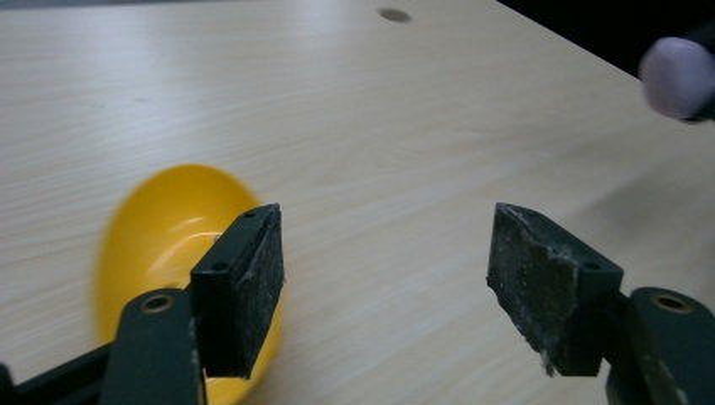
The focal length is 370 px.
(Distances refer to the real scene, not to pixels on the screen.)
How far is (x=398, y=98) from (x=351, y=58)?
9.0 centimetres

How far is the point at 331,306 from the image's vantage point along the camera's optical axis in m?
0.216

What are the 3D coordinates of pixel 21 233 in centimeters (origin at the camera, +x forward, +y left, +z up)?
(21.5, 20.0, -1.8)

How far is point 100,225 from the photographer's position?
0.747 feet

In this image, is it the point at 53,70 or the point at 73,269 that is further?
the point at 53,70

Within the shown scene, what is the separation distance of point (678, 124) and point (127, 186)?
0.597m

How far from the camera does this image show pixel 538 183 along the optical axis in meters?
0.325

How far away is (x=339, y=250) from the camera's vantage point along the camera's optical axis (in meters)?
0.243

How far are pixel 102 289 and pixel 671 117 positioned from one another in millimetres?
342

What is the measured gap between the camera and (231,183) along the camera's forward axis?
194 mm

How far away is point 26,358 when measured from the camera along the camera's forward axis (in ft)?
0.568

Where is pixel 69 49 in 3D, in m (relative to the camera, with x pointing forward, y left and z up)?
(0.355, 0.281, 0.149)

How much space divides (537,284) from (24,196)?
0.296 metres

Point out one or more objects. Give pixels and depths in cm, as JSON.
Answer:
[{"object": "soap bar", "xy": [680, 76], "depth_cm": 22.6}, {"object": "bowl", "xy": [164, 235], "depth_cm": 19.3}]

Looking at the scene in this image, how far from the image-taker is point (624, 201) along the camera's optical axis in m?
0.326

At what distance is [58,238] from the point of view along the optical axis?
0.712 ft

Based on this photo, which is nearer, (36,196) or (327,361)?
(327,361)

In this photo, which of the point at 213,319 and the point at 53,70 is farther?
the point at 53,70
